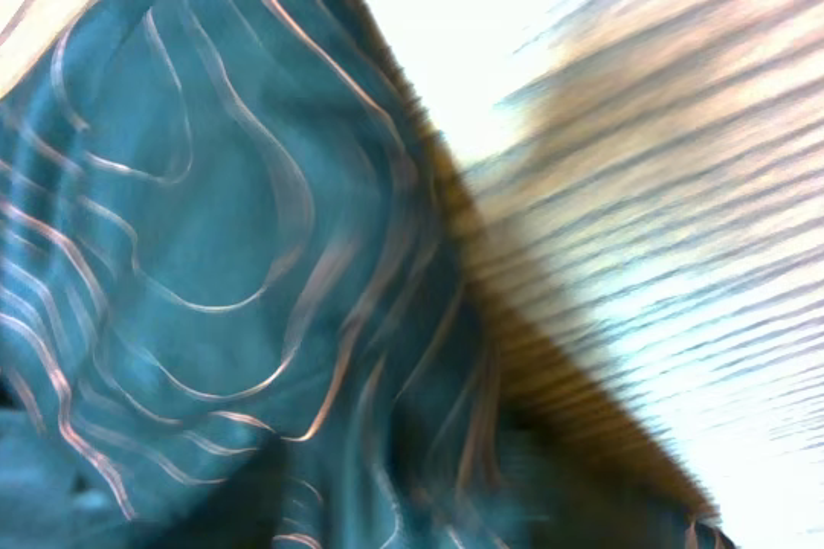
**Question:** Before grasping the patterned fabric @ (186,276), does the gripper need to go left? Yes or no?
**Answer:** Yes

**Question:** Estimate depth: the patterned fabric.
**Answer:** Measured from the camera, the patterned fabric is 147 mm away.

